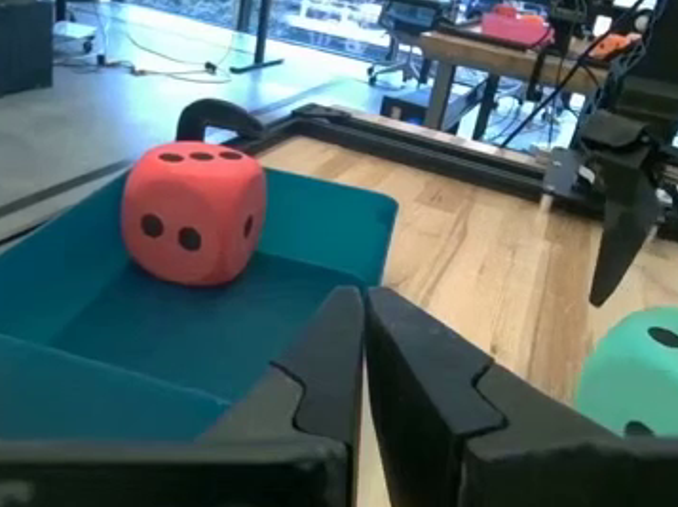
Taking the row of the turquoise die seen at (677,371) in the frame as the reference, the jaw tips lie above it.
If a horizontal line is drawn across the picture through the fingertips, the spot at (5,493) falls below it.
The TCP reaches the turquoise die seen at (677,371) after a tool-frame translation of 15.9 centimeters to the right, 11.5 centimeters down and 14.4 centimeters forward.
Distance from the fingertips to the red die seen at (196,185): 29.7 centimeters.
